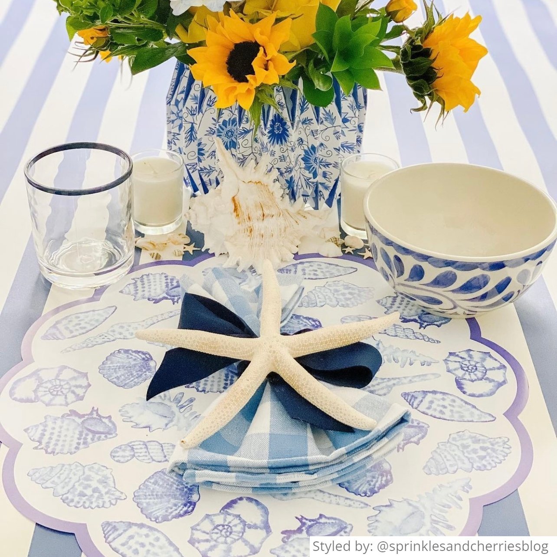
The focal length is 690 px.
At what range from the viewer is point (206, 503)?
54 centimetres

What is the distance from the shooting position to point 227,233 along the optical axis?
2.64 feet

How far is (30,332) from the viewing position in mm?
700

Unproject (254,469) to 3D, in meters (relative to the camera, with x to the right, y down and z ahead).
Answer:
(-0.02, 0.15, 0.54)

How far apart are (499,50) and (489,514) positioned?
1.09 meters

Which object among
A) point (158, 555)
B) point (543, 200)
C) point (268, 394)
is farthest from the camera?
point (543, 200)

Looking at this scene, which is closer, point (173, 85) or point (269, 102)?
point (269, 102)

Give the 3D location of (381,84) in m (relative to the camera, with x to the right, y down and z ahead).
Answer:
(0.19, -0.36, 1.28)

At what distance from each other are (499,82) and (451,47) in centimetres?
68

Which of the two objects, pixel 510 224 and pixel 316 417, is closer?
pixel 316 417

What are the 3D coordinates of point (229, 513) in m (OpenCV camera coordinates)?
(-0.04, 0.18, 0.53)

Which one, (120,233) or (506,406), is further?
(120,233)

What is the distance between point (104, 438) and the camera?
23.2 inches

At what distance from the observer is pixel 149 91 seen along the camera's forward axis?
120 centimetres

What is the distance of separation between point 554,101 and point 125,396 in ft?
3.02

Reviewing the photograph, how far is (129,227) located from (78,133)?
37 cm

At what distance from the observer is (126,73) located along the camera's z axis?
122 cm

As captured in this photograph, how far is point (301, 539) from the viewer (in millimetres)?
514

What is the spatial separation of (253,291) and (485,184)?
11.6 inches

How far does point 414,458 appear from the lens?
0.58m

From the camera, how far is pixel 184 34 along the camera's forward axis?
0.68 metres

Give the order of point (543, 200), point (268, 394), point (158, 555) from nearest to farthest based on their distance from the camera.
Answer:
point (158, 555) < point (268, 394) < point (543, 200)

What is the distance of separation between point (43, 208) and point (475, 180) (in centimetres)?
48
